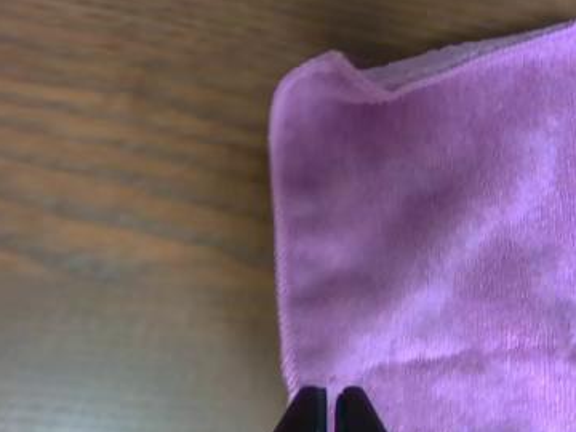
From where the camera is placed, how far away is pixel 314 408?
0.082 m

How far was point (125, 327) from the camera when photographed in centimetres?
19.3

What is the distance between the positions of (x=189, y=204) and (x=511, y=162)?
13.7 centimetres

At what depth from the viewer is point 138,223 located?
0.198 m

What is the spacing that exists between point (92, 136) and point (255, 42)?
7.3cm

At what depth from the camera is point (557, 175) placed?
8.77 inches

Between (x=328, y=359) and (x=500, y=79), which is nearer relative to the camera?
(x=328, y=359)

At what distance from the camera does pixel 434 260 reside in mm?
210

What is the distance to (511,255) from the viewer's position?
21.5 cm

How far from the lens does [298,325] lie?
7.85 inches

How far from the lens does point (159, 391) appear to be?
191mm

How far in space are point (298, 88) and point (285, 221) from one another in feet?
0.178

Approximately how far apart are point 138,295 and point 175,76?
0.085m

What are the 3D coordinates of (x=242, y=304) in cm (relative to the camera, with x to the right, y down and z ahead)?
(-1.7, 3.4, 19.9)

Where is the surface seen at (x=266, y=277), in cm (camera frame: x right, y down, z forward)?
(-0.8, 2.4, 20.2)

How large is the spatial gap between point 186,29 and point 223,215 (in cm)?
7.5

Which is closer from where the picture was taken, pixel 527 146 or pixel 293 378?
pixel 293 378

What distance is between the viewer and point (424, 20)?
22.4cm

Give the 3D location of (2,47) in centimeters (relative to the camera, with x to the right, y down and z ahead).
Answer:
(-10.5, -6.2, 20.0)

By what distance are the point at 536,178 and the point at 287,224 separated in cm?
11.3

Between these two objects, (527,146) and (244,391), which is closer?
(244,391)
